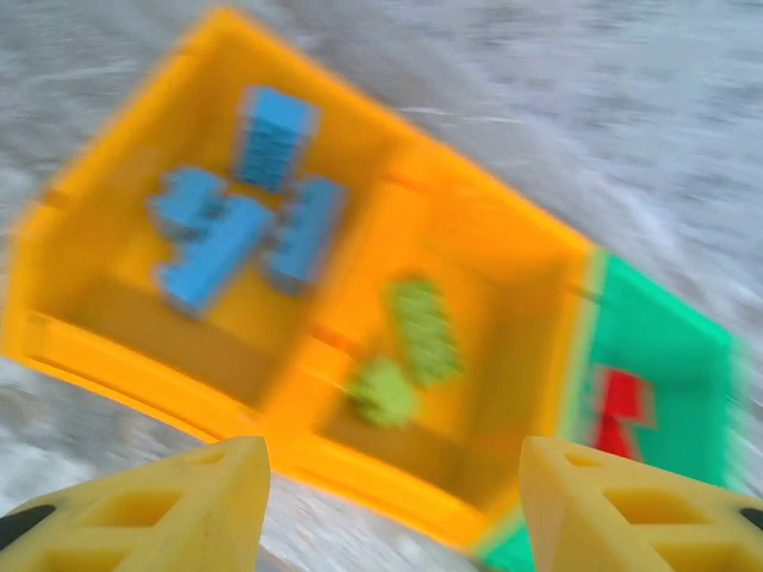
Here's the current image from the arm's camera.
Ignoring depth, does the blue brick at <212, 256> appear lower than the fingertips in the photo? No.
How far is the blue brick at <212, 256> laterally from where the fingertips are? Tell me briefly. 89 millimeters left, roughly.
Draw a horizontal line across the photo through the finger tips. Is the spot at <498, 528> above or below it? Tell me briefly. In the photo, the spot at <498, 528> is below the finger tips.
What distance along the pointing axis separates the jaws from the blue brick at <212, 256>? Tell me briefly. That'd be 144 millimeters.
